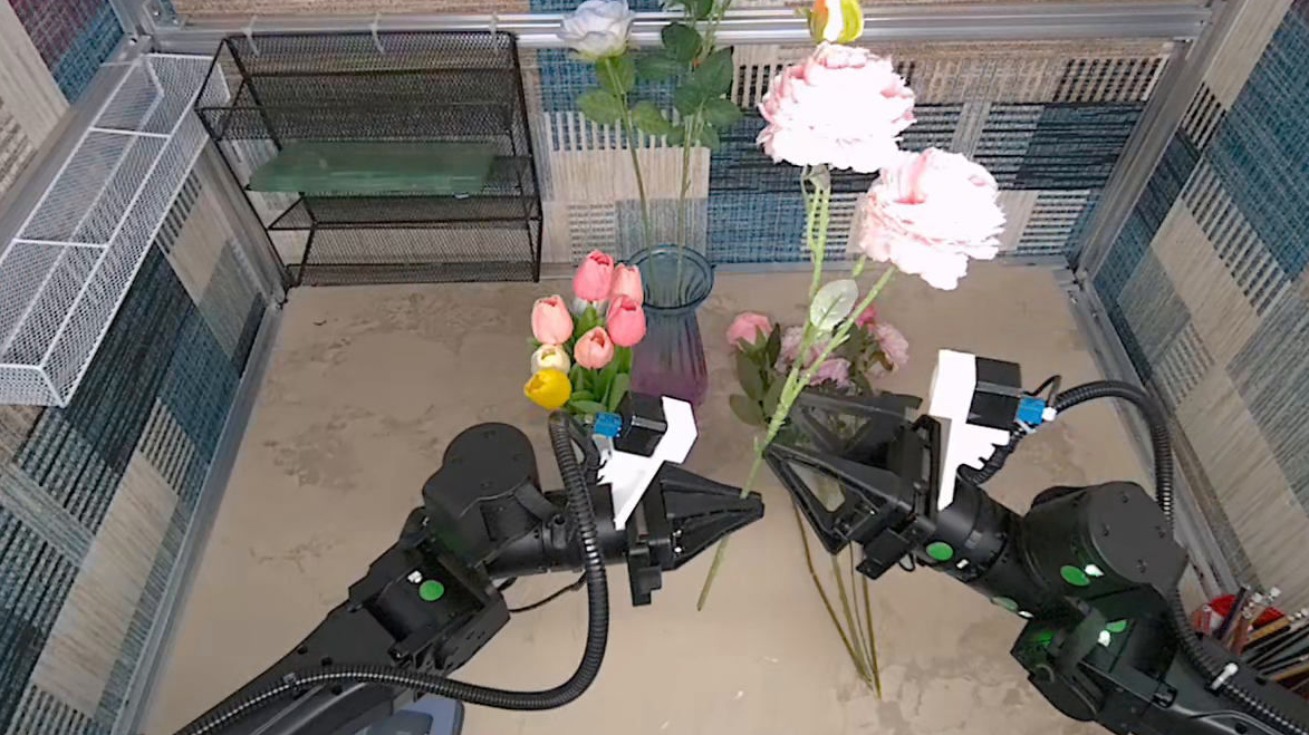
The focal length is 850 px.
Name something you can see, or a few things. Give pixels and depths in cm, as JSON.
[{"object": "black wire mesh shelf", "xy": [364, 154], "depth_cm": 107.8}, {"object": "green tray on shelf", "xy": [333, 166], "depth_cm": 99.4}, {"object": "white wire mesh tray", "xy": [48, 309], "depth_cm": 73.1}, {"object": "white rose branch", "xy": [671, 73], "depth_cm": 89.8}]
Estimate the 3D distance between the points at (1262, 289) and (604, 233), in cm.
80.0
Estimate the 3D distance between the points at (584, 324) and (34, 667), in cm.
59.8
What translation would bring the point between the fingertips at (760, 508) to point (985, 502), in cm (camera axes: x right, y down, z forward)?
13.2, -1.8, -7.9
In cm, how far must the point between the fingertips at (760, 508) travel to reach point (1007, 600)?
17.1
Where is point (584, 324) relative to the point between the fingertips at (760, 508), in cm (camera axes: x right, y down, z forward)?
-14.0, -13.8, 15.3
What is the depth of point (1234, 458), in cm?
97.6
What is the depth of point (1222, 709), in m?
0.482
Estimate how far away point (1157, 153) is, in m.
1.093
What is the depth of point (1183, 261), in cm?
105.4
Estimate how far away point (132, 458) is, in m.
0.926
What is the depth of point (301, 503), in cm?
101.6
